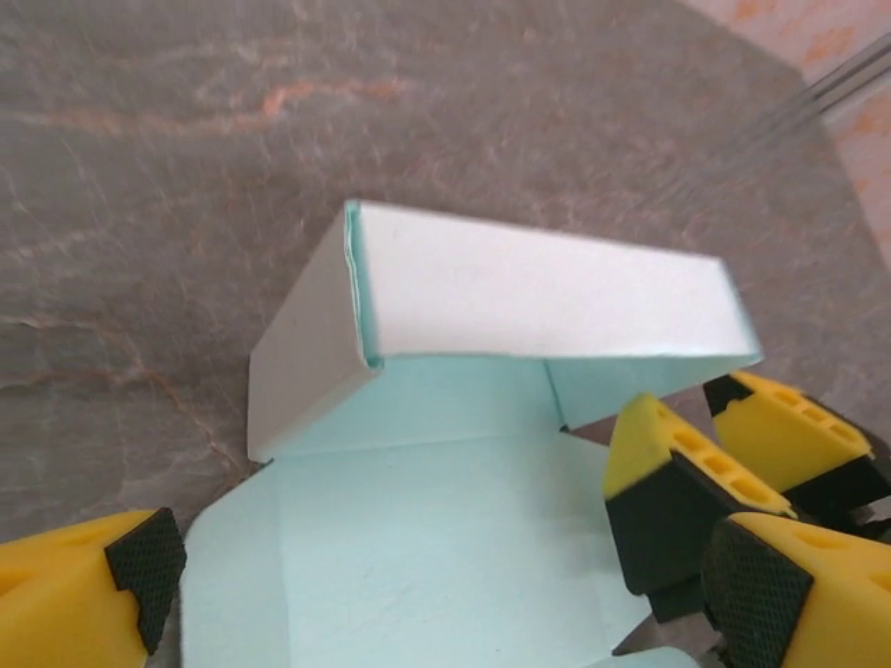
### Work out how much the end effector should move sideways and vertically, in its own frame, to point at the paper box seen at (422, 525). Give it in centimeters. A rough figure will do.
left 1 cm, down 9 cm

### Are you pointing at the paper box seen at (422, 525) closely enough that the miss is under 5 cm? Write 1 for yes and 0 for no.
0

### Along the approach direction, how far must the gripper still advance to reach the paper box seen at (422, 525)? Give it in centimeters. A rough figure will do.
9 cm

